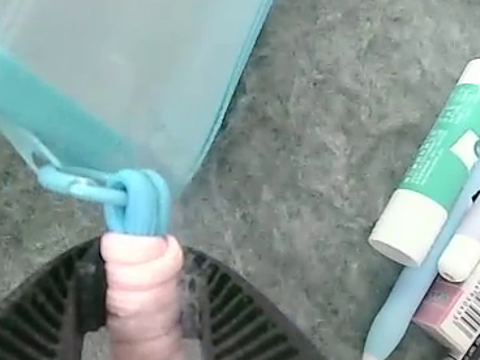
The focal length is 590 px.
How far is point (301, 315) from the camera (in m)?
0.217
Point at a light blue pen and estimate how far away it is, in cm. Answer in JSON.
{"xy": [389, 326], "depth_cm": 21.4}
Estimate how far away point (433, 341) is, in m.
0.223
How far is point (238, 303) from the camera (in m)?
0.112
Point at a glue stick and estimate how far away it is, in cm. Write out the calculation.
Pixel: (410, 225)
Opposite edges: (422, 146), (468, 172)
Span in pixels = √((468 - 422)² + (172 - 146)²) = 53 px
Real span ≈ 1.8 cm
Distance = focal length · real span / span in pixels = 590 · 1.8 / 53 = 20.0 cm
